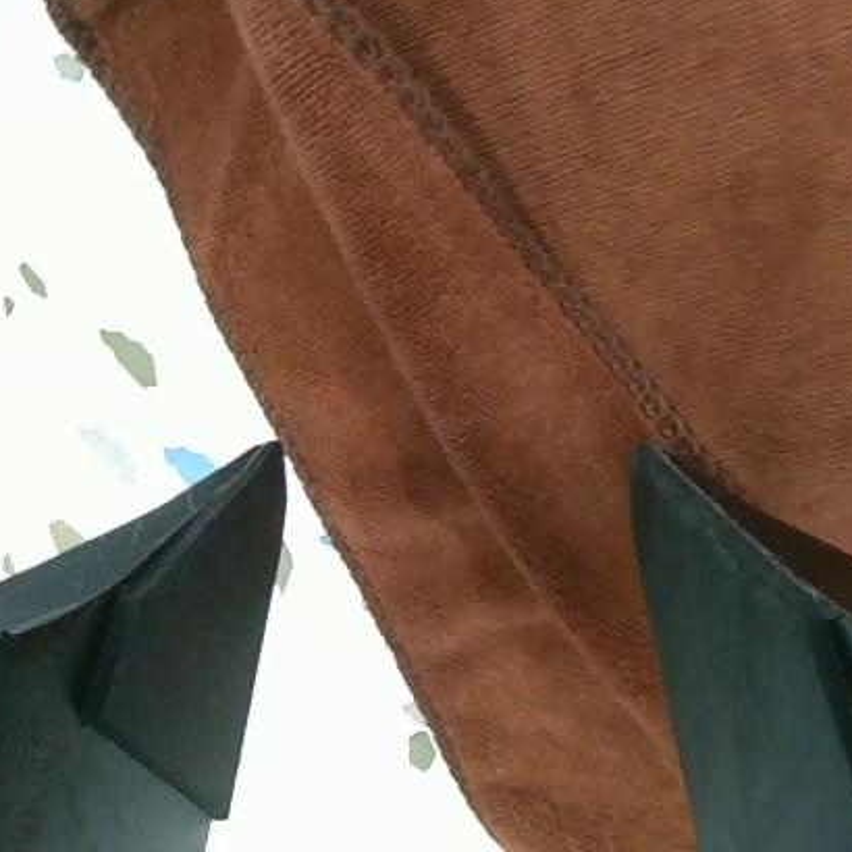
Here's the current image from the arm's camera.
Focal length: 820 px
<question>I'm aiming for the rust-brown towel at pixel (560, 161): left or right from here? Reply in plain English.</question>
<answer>Horizontally, the rust-brown towel at pixel (560, 161) is offset from the gripper to the right.</answer>
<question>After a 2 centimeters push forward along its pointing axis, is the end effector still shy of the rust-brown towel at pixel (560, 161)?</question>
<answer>yes</answer>
